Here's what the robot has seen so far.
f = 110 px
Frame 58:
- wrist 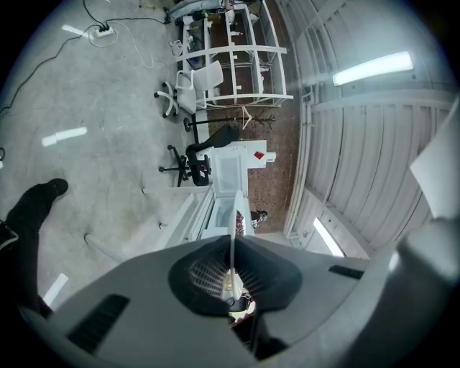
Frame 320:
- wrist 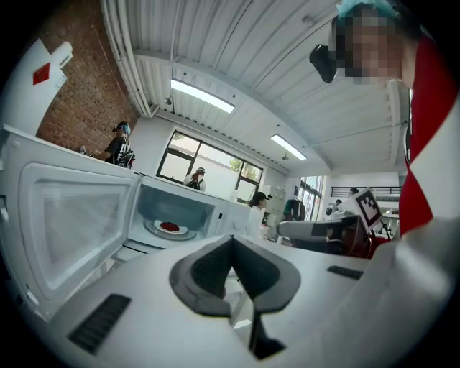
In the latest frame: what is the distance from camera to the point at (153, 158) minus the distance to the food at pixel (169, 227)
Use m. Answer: 2.00 m
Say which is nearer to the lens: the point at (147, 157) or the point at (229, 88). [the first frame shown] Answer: The point at (147, 157)
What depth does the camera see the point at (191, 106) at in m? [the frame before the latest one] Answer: 1.16 m
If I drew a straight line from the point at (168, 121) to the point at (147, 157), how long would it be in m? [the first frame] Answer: 0.64 m
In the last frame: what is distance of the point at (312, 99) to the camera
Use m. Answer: 1.23 m
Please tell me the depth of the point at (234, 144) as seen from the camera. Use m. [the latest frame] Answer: 3.21 m
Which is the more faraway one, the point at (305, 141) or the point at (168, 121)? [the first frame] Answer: The point at (305, 141)
